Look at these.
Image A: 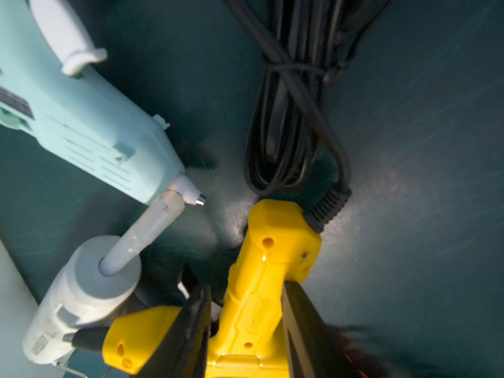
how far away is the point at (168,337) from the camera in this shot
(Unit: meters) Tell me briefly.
0.070 m or so.
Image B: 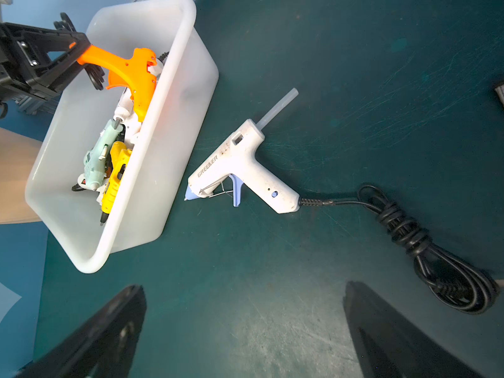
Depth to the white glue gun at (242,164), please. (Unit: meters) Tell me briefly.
About 0.312 m.
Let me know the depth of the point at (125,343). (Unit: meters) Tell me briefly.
I'd say 0.084 m.
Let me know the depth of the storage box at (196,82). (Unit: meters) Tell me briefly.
Its depth is about 0.344 m.
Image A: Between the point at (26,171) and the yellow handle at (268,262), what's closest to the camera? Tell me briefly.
The yellow handle at (268,262) is nearer the lens.
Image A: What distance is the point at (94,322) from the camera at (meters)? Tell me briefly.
About 0.115 m.
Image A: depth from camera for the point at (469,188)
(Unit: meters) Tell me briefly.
Depth: 0.088 m.
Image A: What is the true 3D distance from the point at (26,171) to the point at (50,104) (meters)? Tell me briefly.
~0.097 m
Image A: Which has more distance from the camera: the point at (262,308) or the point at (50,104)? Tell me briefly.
Farther: the point at (262,308)
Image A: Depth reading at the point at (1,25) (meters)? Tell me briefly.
0.060 m.
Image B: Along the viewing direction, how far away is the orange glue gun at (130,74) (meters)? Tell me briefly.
It's 0.315 m away.
